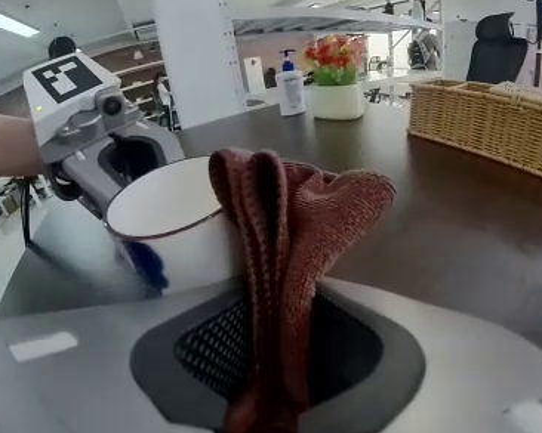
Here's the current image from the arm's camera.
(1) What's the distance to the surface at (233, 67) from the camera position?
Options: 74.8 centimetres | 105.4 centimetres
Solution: 74.8 centimetres
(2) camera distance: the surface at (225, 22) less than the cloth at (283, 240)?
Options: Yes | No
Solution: No
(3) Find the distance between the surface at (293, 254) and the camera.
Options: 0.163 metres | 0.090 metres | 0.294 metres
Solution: 0.090 metres
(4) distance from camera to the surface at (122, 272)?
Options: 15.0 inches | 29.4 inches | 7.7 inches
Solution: 7.7 inches
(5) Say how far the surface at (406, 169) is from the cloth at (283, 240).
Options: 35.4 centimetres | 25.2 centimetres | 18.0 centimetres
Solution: 25.2 centimetres
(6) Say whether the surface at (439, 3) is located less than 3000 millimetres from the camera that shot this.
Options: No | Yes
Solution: Yes
